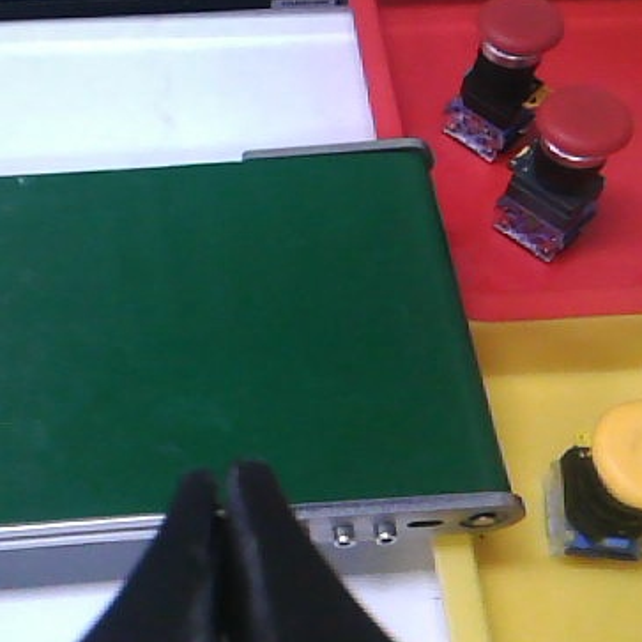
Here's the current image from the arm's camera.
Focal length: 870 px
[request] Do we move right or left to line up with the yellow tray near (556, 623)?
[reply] Right.
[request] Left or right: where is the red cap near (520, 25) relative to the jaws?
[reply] Right.
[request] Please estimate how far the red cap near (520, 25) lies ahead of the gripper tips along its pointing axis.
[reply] 30.9cm.
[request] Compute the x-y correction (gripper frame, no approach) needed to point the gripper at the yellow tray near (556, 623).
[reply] Right by 12.1cm / down by 15.6cm.
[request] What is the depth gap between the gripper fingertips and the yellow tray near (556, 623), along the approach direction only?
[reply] 16.5cm.
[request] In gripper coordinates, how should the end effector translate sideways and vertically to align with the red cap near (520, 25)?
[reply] Right by 12.8cm / up by 4.8cm.
